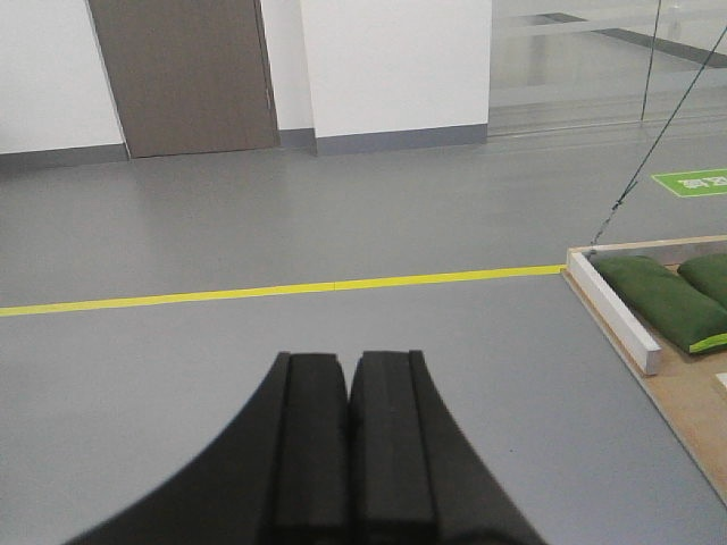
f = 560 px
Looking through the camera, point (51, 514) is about 1.15 meters away.
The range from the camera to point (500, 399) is 1.33 meters.
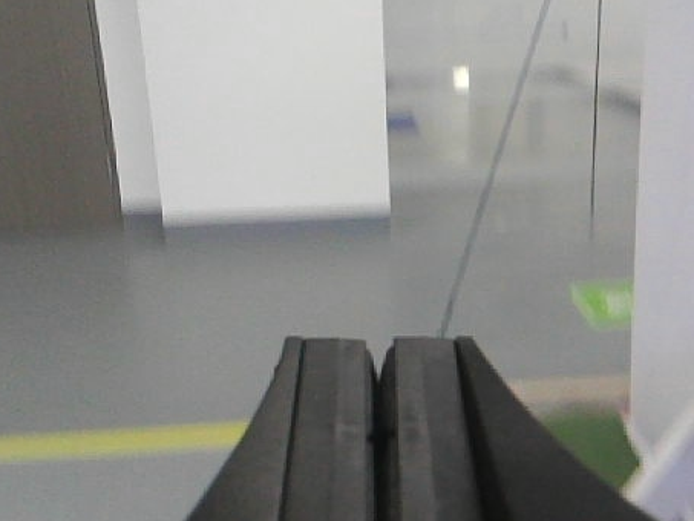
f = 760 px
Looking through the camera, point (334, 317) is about 2.44 meters away.
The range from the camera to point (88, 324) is 2.52 meters.
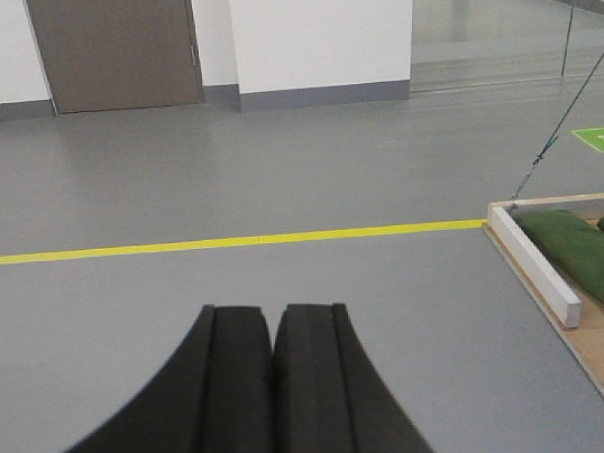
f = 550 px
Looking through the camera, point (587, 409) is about 1.19 meters away.
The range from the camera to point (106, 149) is 2.70 meters.
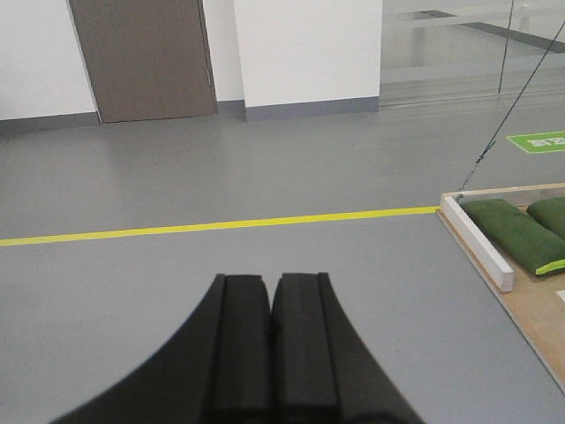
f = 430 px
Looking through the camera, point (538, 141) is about 2.35 meters away.
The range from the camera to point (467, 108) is 2.91 meters.
